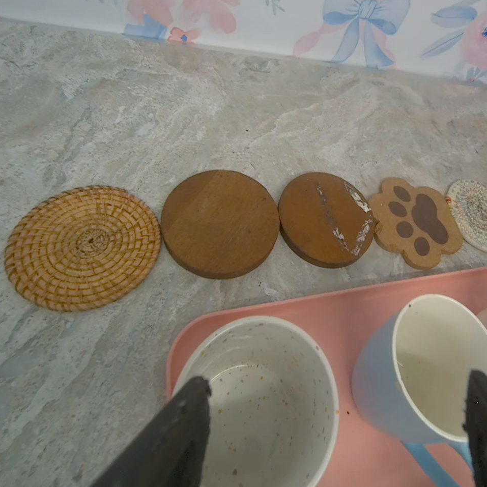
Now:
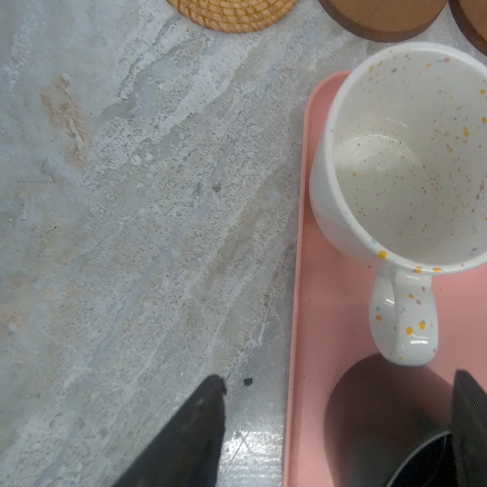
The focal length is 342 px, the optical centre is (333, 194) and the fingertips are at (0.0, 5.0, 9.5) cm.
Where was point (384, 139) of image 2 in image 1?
[243, 367]
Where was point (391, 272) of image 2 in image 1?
out of view
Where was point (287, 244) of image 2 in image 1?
out of view
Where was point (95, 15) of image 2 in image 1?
out of view
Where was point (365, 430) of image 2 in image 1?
out of view
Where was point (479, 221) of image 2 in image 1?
[314, 438]
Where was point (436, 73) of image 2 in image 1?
[258, 331]
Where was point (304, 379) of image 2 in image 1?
out of view
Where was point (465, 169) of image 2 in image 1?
[303, 386]
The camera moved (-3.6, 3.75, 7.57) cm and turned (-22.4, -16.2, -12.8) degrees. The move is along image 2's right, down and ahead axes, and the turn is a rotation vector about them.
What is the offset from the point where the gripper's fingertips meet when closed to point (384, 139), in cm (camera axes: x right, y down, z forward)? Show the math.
Same point in image 1: (243, 367)
Lens distortion: small, but non-square pixels can throw off triangulation
Depth ≈ 22.7 cm
Right of the camera ≈ 3.4 cm
Down from the camera ≈ -3.4 cm
From the fingertips = (right, down, depth) - fingertips = (3.4, -3.4, 22.7) - (0.0, 5.0, 9.5) = (3.4, -8.4, 13.2) cm
Would closing now pinch that exact spot? no
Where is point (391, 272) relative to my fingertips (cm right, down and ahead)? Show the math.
Same point in image 1: out of view, so can't triangulate
Depth ≈ 14.6 cm
Right of the camera ≈ 2.5 cm
Down from the camera ≈ 3.1 cm
From the fingertips = (right, down, depth) - fingertips = (2.5, 3.1, 14.6) - (0.0, 5.0, 9.5) = (2.5, -1.9, 5.1) cm
Would closing now pinch that exact spot? no
